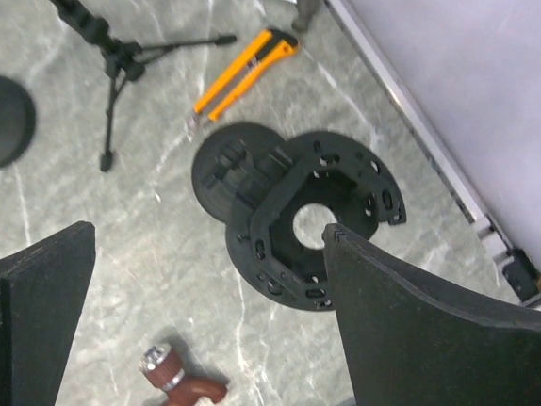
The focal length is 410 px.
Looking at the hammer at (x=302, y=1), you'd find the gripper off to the left in this shot.
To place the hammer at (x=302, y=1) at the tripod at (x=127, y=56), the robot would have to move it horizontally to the left in the image.
